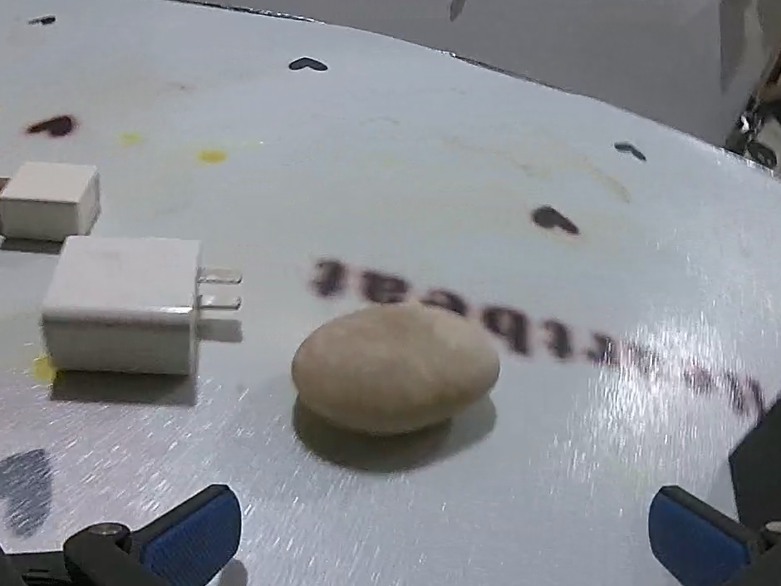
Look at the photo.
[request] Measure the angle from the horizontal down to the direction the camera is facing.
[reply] 39 degrees
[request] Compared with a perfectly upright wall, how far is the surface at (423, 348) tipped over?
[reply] 78 degrees
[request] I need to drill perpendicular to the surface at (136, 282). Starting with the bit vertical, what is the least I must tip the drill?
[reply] 0 degrees
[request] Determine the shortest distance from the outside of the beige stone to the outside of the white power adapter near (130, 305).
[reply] 0.022 m
